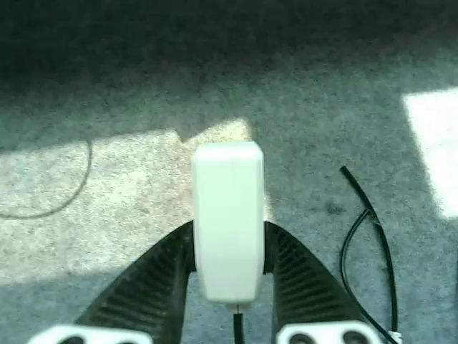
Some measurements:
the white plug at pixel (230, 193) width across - 23 mm
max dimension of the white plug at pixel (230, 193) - 56 mm
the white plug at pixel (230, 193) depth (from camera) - 108 mm
